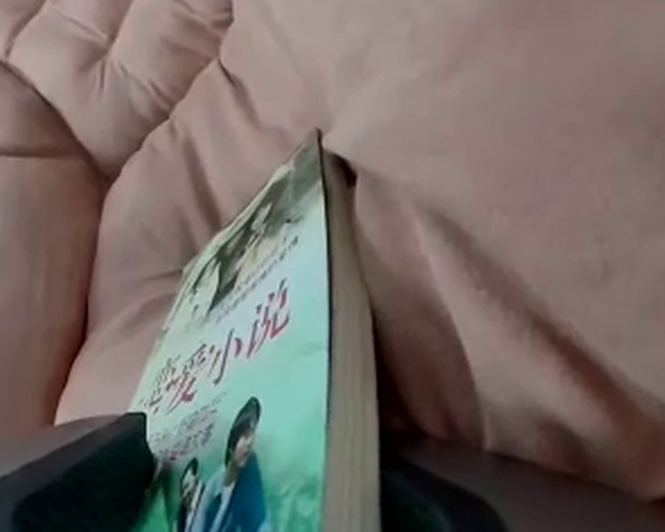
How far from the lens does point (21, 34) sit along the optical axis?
10.94 inches

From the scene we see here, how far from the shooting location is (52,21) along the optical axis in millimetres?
278

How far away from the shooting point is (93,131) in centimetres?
33.1

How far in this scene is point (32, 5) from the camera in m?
0.262

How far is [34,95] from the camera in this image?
0.307m

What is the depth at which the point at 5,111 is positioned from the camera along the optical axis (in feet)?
0.938
